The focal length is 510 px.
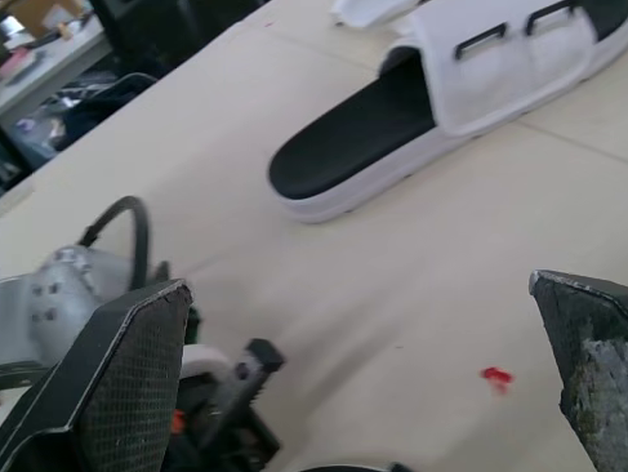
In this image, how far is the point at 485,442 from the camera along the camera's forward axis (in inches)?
7.76

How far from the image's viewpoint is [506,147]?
0.304 metres

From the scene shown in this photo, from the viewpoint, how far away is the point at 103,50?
1.246 metres

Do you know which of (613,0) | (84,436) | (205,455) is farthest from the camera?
(613,0)

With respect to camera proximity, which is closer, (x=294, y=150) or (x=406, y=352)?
(x=406, y=352)

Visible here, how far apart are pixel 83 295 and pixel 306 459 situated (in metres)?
0.125

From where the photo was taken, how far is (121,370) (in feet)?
0.231

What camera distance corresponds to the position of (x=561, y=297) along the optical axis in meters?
0.091

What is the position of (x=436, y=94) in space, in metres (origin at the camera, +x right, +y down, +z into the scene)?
(0.071, -0.082, 0.295)

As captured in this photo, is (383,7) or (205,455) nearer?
(205,455)

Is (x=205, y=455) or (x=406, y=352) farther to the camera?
(x=406, y=352)

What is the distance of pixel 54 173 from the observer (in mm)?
603

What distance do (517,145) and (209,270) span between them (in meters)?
0.214

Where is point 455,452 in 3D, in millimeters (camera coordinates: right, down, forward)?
(57, 87, 200)

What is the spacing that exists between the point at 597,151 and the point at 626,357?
0.784ft

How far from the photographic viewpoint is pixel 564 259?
23.7 cm

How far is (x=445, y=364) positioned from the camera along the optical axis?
228mm

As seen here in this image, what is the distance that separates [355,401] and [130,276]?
123 mm

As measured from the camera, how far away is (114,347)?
0.070 m

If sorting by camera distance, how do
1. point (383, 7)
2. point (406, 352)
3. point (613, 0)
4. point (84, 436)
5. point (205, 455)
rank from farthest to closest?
point (383, 7), point (613, 0), point (406, 352), point (205, 455), point (84, 436)

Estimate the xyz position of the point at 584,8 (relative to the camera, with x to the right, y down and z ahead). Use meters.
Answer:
(0.179, -0.150, 0.334)

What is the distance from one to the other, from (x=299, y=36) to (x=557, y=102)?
0.323m
